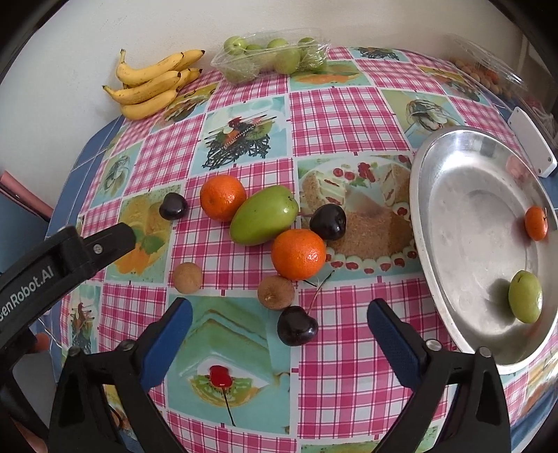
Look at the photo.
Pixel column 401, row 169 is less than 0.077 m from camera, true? No.
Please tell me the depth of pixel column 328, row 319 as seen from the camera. 0.146 m.
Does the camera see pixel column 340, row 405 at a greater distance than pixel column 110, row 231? Yes.
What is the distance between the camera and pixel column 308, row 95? 0.235 m.
